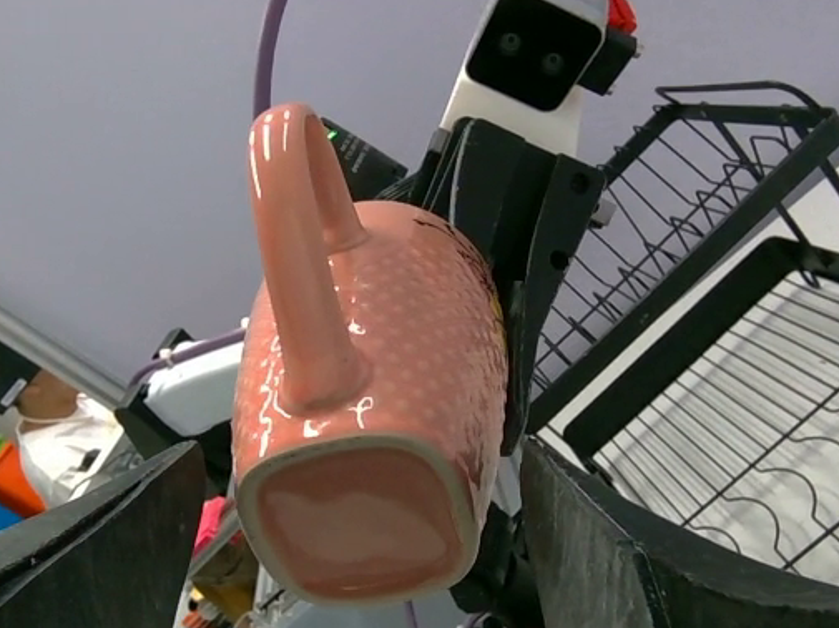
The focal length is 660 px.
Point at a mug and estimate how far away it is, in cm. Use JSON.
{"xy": [372, 389], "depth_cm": 13.2}
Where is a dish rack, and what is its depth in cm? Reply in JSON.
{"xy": [753, 426], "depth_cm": 58.9}
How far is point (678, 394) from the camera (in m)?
0.684
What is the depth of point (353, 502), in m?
0.135
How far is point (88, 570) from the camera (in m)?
0.090
